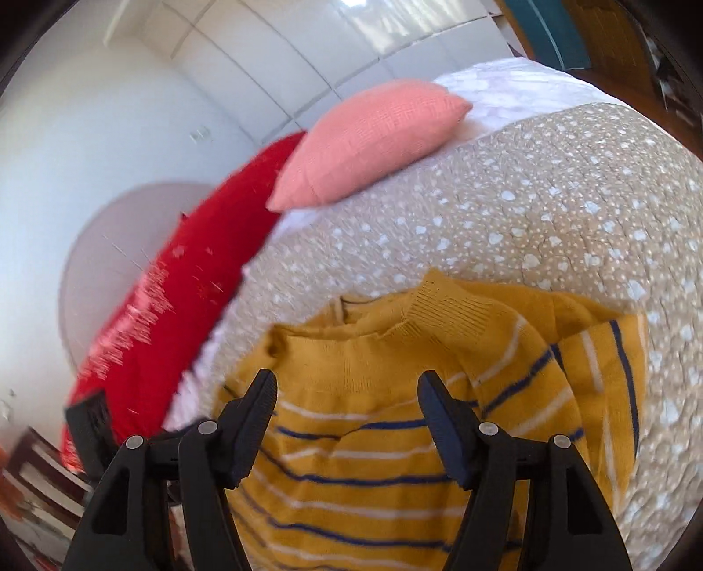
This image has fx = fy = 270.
[request] I need to know which of point column 454, row 139 and point column 536, row 219 is farther from the camera.
[reply] Point column 454, row 139.
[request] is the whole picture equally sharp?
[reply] no, it's a bit soft overall and the left side looks blurrier than the middle.
[request] How far off is point column 184, row 149 from whoever took this picture? (Unit: millimetres)
[reply] 1438 mm.
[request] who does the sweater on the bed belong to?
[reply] can't tell from the photo
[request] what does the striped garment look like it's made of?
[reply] it looks like a soft knit fabric, with ribbing at the collar.
[request] How far into the scene is the mustard striped sweater at column 373, row 439, counting from the camera? (Unit: millimetres)
[reply] 177 mm.
